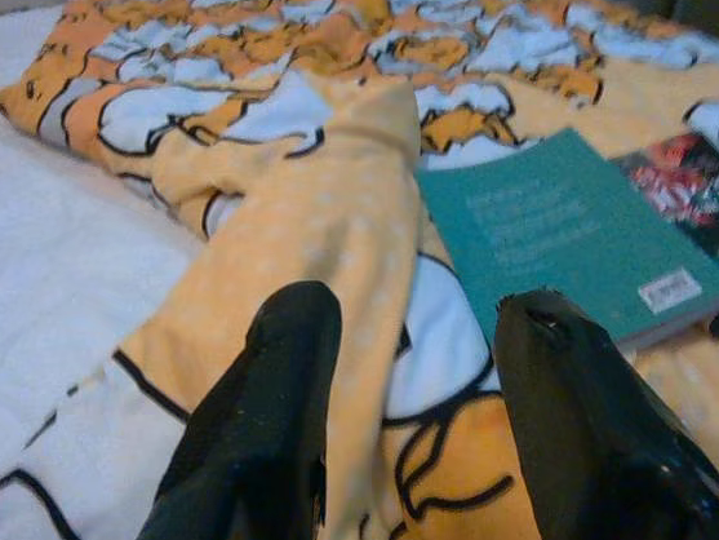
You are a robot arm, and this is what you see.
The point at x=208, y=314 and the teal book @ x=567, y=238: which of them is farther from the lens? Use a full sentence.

Of the point at x=208, y=314 and the teal book @ x=567, y=238, the one with the larger depth is the teal book @ x=567, y=238.

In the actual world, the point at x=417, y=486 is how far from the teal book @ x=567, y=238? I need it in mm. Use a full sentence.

Between the point at x=417, y=486 and the teal book @ x=567, y=238, the distance is 189 millimeters.

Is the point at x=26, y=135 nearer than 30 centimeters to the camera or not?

No.

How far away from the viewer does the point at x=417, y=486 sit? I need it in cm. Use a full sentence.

The point at x=417, y=486 sits 25.3 centimeters from the camera.

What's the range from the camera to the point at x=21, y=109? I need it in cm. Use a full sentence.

From the viewpoint of this photo, the point at x=21, y=109 is 54.4 centimeters away.

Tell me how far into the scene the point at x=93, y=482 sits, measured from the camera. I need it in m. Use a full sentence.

The z-distance from the camera to the point at x=93, y=482 is 0.252 meters.

